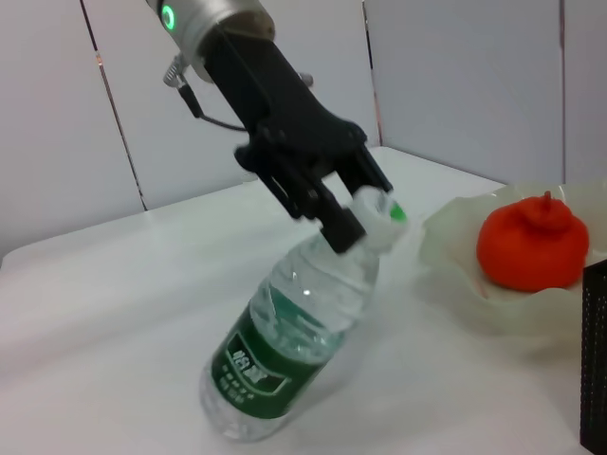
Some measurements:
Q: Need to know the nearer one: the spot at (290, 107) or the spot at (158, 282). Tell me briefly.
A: The spot at (290, 107) is nearer the lens.
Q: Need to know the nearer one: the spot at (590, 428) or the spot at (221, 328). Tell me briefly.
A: The spot at (590, 428) is nearer the lens.
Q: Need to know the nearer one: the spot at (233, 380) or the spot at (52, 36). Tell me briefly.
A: The spot at (233, 380) is nearer the lens.
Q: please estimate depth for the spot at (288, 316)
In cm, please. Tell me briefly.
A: Looks like 32 centimeters.
